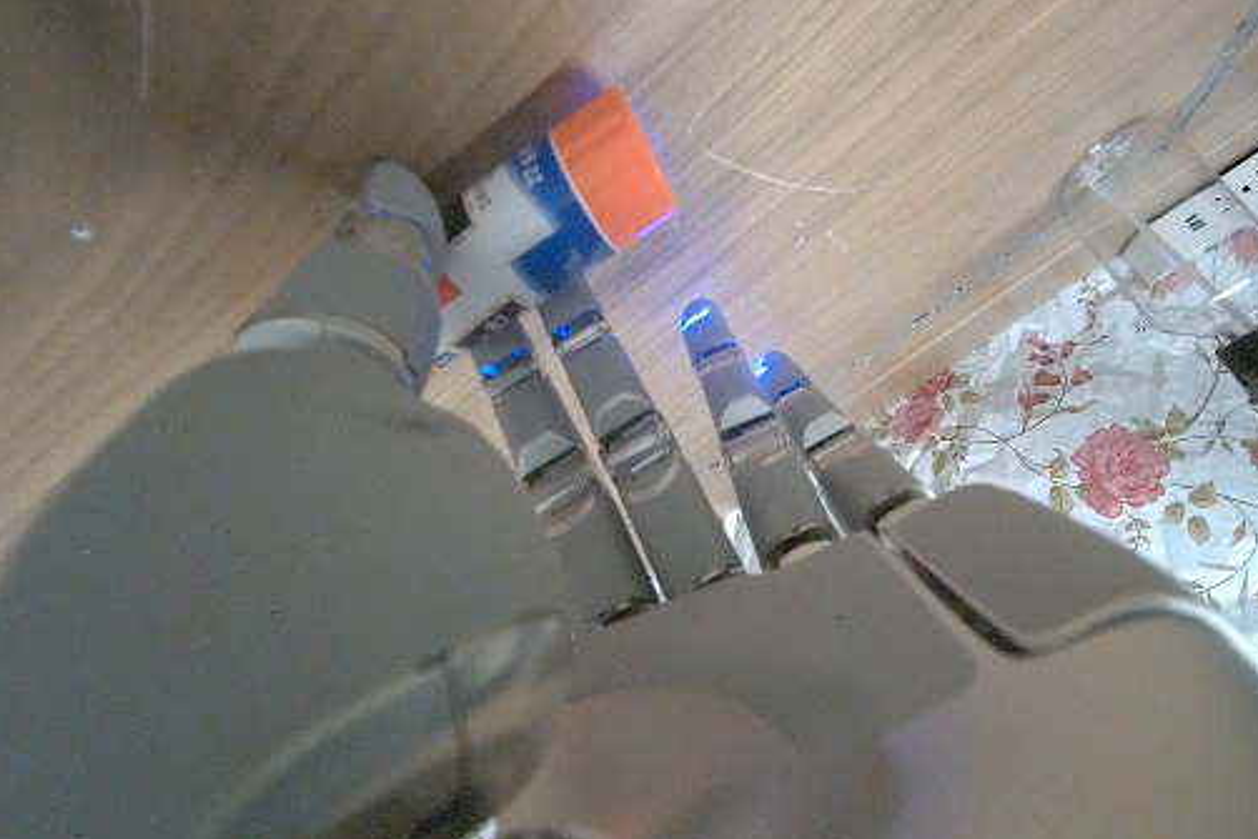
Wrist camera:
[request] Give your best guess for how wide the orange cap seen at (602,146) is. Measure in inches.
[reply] 0.7 in
